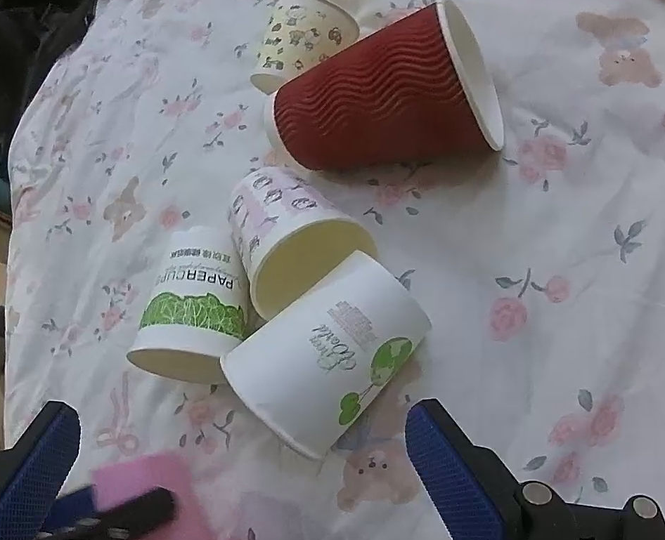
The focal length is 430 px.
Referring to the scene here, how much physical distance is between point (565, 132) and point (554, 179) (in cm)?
3.1

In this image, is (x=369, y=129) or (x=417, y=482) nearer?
(x=417, y=482)

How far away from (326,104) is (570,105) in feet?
0.471

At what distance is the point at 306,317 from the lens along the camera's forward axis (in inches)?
7.27

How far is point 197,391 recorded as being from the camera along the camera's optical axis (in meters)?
0.269

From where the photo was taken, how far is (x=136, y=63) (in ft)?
1.523

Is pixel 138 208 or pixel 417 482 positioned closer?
pixel 417 482

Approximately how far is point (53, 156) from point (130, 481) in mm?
485

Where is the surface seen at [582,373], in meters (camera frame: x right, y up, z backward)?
(0.117, -0.044, -0.170)

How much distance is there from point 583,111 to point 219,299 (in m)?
0.236

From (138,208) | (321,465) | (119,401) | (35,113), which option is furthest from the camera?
(35,113)

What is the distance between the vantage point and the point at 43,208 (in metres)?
0.441

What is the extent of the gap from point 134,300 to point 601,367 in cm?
32.6

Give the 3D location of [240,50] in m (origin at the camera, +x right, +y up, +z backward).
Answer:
(-0.081, 0.217, -0.379)

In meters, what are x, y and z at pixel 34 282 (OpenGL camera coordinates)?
(-0.315, -0.011, -0.383)

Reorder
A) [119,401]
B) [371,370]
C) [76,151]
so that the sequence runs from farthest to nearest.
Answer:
[76,151] → [119,401] → [371,370]

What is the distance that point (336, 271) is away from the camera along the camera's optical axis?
0.197 m

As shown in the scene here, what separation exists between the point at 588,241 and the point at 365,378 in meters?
0.130

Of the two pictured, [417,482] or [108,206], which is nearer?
[417,482]

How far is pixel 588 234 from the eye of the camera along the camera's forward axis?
0.625ft

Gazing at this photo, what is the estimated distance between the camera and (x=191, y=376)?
25.1cm

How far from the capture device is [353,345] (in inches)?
6.97

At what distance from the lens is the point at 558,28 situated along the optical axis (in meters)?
0.222
